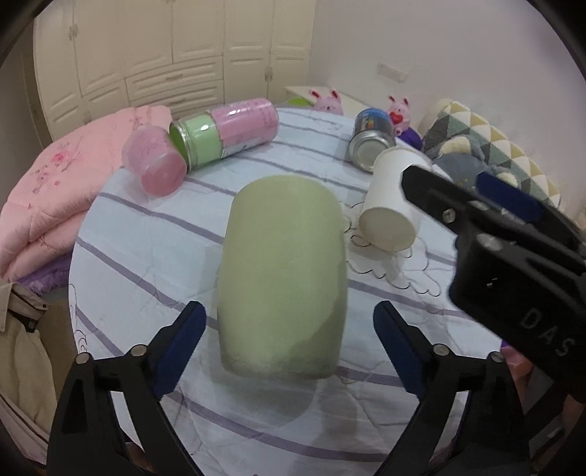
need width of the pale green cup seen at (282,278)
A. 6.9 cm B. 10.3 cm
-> A
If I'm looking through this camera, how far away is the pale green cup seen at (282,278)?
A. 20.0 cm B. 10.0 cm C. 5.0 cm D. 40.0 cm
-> B
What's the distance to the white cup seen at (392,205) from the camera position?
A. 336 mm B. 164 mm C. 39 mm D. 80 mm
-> B
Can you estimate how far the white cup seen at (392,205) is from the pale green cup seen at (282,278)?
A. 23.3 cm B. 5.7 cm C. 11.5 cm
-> C
